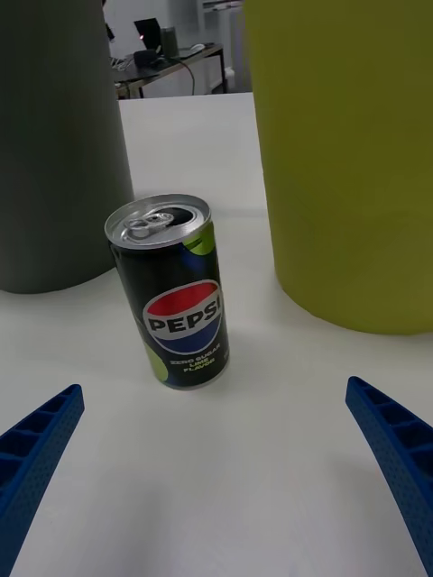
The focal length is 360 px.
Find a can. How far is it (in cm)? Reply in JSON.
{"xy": [167, 261], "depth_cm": 15.9}
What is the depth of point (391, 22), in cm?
12.5
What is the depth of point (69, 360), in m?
0.244
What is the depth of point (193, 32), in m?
3.218
